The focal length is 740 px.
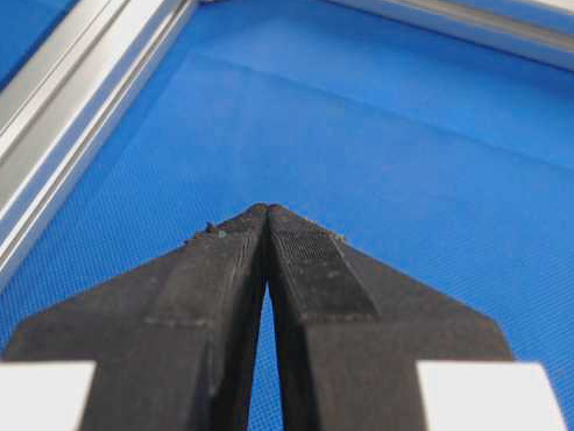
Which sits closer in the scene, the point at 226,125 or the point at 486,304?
the point at 486,304

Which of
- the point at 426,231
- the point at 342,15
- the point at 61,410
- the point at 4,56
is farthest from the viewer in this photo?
the point at 342,15

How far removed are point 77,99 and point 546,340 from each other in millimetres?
176

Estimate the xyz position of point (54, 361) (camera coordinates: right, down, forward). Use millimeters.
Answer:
(-22, 14, 70)

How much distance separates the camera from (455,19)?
0.313 m

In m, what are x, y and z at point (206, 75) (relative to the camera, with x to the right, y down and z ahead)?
(-0.033, -0.058, 0.302)

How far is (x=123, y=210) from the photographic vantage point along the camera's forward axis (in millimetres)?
259

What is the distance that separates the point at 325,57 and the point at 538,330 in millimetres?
141

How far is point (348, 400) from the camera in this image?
0.066 metres

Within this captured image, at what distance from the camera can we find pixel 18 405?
0.065 metres

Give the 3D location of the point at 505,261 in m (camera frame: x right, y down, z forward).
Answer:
(0.075, 0.016, 0.259)

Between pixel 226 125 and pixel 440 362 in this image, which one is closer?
pixel 440 362

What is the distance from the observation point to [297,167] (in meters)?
0.277

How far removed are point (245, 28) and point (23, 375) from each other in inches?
10.63

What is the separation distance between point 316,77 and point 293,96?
15 mm

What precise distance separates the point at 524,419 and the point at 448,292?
18.7cm

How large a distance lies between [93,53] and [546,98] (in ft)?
0.599

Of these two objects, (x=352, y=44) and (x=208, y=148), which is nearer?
(x=208, y=148)

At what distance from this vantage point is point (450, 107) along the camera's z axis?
11.83 inches

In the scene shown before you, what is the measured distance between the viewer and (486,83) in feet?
1.017

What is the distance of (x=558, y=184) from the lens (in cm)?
28.1

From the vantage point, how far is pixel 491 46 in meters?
0.322

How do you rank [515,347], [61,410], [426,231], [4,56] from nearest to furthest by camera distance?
[61,410]
[515,347]
[426,231]
[4,56]
